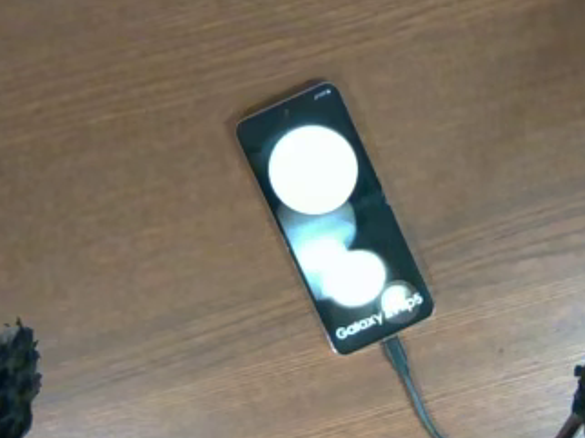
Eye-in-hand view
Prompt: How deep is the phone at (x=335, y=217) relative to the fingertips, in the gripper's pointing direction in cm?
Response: 25.4 cm

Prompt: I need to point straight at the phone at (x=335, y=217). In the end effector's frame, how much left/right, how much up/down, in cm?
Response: 0.9 cm to the right, 12.7 cm down

